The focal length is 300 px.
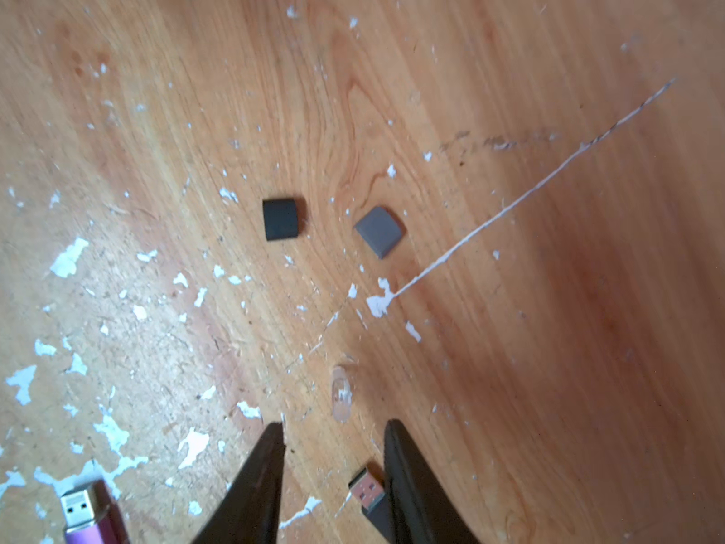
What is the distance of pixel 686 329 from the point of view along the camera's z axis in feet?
0.565

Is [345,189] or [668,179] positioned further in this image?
[668,179]

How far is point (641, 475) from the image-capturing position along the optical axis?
0.173m

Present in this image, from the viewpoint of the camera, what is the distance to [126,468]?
13.4cm

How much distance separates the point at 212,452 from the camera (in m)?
0.139

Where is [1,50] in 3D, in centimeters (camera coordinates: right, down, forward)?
(-15.7, -9.0, 11.6)

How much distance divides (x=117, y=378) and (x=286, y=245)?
0.096m

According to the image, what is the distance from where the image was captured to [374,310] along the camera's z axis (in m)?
0.147

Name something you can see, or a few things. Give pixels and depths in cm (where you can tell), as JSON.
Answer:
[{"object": "clear cap", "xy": [342, 393]}, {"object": "grey cap", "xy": [380, 230], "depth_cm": 14.0}, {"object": "dark grey plastic USB stick", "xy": [368, 499], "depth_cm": 14.6}, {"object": "little black cap", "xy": [281, 218], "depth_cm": 13.1}]

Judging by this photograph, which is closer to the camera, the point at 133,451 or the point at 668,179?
the point at 133,451

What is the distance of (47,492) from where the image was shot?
0.424 ft

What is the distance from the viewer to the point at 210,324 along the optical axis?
136 mm

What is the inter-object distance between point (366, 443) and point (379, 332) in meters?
0.051

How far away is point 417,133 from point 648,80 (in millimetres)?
119

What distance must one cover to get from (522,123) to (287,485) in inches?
7.79

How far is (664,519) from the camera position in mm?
177

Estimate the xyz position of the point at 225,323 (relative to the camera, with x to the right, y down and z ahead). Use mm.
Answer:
(-64, 22, 137)

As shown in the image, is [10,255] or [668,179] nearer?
[10,255]
